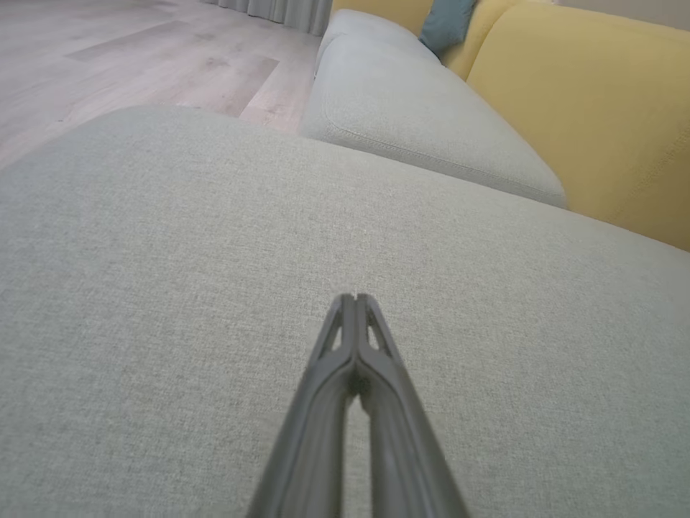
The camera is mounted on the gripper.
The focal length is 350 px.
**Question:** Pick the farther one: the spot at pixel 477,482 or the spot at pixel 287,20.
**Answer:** The spot at pixel 287,20.

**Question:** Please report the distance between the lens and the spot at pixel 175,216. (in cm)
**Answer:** About 26 centimetres.

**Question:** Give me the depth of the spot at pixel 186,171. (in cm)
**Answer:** About 31 centimetres.

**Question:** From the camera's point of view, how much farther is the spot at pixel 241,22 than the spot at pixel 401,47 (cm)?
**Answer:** About 138 centimetres.

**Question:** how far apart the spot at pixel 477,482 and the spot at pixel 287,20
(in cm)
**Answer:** About 390 centimetres.

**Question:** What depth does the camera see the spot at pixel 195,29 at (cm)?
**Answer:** About 225 centimetres.

